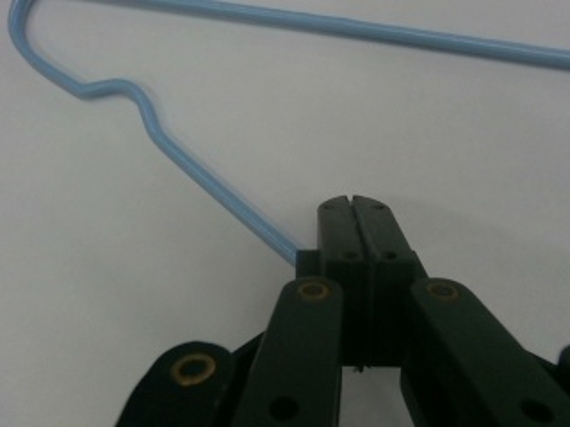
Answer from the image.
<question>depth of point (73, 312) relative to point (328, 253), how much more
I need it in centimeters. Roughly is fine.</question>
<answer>5 cm, approximately.</answer>
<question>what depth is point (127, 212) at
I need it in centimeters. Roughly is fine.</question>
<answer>Its depth is about 13 cm.</answer>
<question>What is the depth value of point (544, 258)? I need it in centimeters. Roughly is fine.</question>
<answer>Maybe 10 cm.</answer>
